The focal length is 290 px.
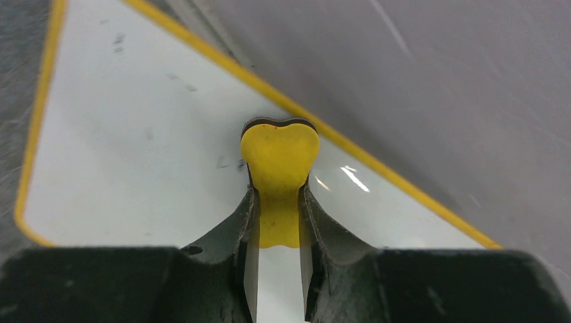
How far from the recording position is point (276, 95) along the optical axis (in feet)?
0.495

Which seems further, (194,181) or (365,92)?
(365,92)

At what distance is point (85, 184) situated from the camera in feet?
0.634

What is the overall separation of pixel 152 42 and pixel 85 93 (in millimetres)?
55

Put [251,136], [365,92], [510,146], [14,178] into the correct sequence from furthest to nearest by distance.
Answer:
[14,178] > [365,92] > [510,146] > [251,136]

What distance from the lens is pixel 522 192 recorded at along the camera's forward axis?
17.4 cm

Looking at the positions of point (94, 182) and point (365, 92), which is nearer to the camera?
point (94, 182)

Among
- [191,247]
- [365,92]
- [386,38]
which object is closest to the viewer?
[191,247]

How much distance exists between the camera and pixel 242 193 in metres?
0.178

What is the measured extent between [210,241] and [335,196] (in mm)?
100

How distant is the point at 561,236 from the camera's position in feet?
0.567

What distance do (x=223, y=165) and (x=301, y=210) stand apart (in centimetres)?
7.0

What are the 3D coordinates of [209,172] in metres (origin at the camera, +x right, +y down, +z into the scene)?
(-0.045, 0.006, 0.175)

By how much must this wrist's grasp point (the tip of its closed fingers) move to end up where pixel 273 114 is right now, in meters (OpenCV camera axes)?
(-0.004, -0.042, 0.004)

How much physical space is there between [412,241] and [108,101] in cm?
19.5

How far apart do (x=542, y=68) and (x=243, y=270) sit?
153 mm

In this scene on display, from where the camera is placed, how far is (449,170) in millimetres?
210

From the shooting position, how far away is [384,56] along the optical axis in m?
0.193

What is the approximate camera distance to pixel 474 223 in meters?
0.222

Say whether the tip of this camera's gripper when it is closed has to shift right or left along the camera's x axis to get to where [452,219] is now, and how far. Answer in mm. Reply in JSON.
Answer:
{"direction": "right", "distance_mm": 99}

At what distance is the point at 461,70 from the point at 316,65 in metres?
0.128

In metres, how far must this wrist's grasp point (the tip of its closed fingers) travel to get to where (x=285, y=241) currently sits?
0.025

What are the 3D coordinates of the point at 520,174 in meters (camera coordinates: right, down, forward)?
(0.138, 0.007, 0.168)

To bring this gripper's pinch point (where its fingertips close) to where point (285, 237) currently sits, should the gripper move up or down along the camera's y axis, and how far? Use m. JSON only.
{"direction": "down", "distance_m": 0.022}

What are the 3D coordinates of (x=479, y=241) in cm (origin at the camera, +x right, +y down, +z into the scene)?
(11.6, 4.7, 17.2)

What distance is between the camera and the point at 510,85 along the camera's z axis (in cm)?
14.2

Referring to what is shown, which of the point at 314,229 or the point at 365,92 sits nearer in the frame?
the point at 314,229
